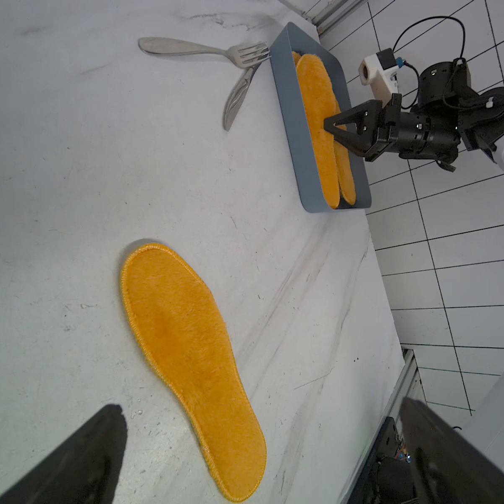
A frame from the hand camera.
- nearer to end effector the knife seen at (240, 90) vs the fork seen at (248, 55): The knife.
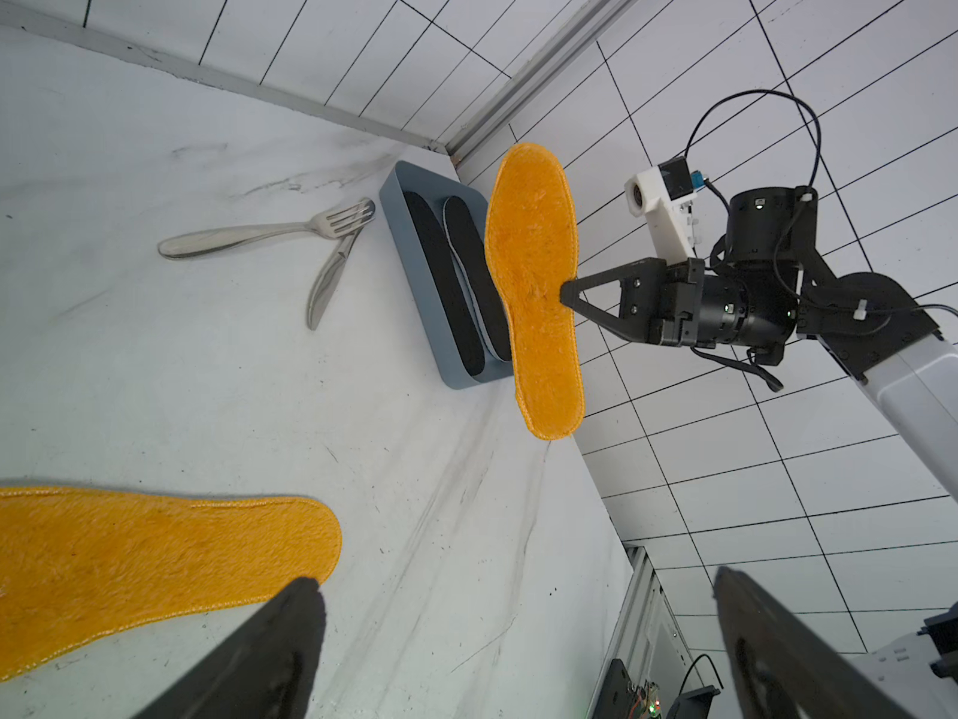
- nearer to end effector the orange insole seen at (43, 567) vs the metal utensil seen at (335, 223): The orange insole.
